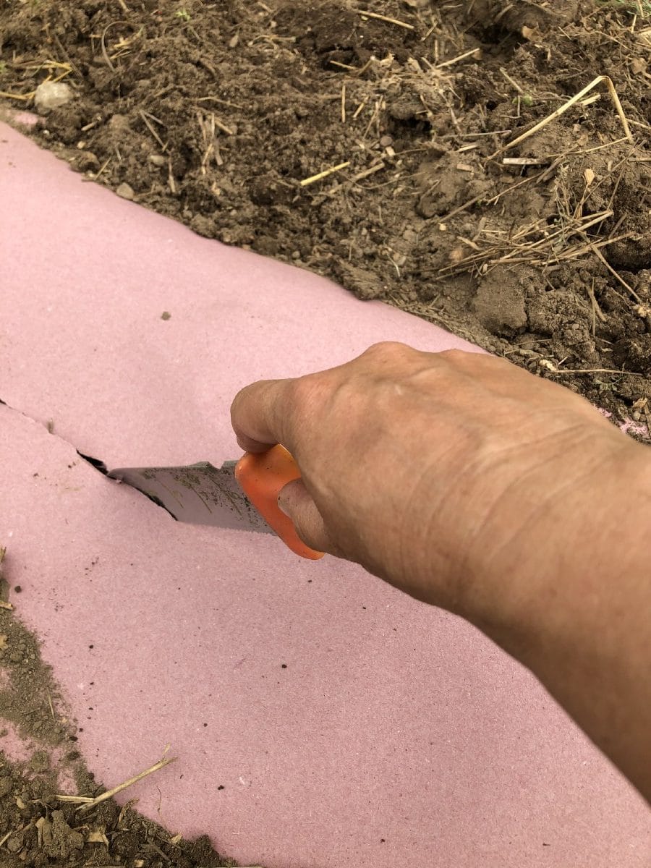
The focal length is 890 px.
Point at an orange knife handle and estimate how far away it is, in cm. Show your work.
Position in the image: (267, 491)
Edge pixels: (255, 453), (301, 556)
Span in the image = √((301 - 255)² + (556 - 453)²) = 113 px
Actual span ≈ 3.8 cm
Depth = focal length × actual span / span in the image = 890 × 3.8 / 113 = 29.9 cm
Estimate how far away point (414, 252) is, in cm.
44.0
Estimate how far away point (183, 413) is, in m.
0.412
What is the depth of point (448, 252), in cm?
43.2
